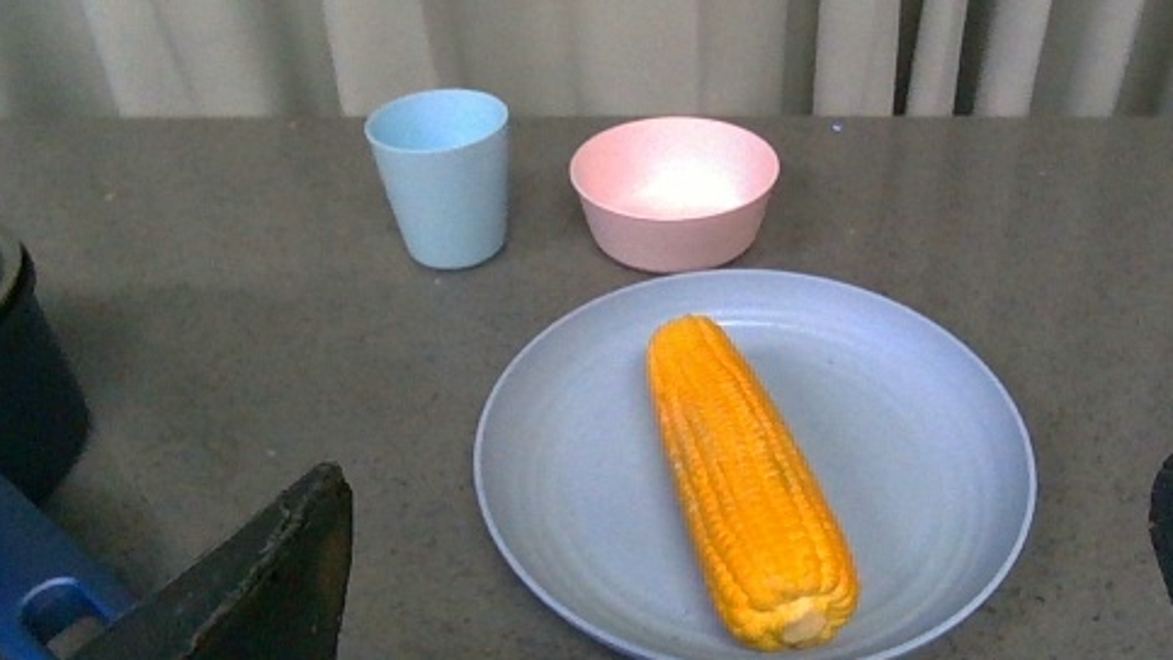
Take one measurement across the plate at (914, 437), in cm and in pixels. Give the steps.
Real size ~ 22.1 cm
Edge pixels: (474, 475), (1035, 475)
Size in the image = 1035 - 474 = 561 px
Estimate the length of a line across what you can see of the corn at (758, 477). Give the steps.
Real size ~ 4.9 cm
Edge pixels: (681, 504), (805, 461)
Size in the image = sqrt((805 - 681)**2 + (504 - 461)**2) = 131 px
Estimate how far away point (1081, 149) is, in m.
0.685
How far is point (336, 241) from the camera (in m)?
0.586
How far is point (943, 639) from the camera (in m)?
0.347
